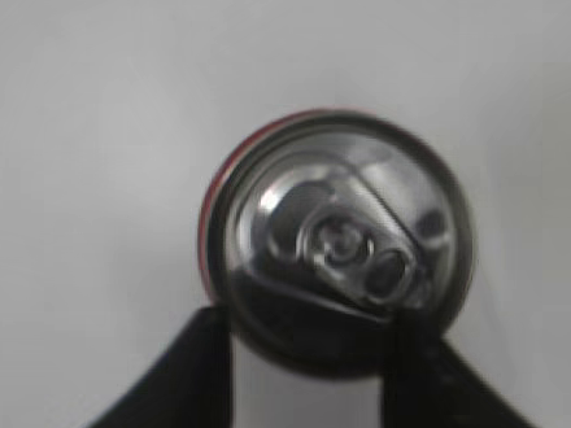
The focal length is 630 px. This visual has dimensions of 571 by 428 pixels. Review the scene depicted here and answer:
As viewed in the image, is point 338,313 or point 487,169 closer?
point 338,313

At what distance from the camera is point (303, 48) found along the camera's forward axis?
0.846ft

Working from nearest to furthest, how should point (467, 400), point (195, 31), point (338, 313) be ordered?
point (467, 400)
point (338, 313)
point (195, 31)

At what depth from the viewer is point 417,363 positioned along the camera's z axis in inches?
3.83

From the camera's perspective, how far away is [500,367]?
0.897 ft

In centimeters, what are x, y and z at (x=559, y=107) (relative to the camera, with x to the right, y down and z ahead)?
(11.6, -4.5, 26.8)

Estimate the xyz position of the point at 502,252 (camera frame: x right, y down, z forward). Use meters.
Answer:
(0.092, 0.016, 0.270)

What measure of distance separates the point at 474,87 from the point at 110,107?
14.9 cm

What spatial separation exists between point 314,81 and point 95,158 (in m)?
0.094

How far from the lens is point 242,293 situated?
4.72 inches

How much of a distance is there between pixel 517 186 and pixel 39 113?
197mm

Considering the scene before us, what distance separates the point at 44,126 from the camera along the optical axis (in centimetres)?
25.3

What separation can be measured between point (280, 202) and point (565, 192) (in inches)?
7.60

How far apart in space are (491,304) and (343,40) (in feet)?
0.417

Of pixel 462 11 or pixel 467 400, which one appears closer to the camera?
pixel 467 400

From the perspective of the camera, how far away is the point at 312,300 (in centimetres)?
12.0

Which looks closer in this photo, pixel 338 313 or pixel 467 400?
pixel 467 400

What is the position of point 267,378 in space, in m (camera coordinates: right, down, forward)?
(-0.007, 0.068, 0.267)

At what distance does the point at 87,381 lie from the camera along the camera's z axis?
0.856 ft

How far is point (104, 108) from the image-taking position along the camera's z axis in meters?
0.254

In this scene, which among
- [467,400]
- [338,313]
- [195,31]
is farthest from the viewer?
[195,31]

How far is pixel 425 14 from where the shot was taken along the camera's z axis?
0.261 meters

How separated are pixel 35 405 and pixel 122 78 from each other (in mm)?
134
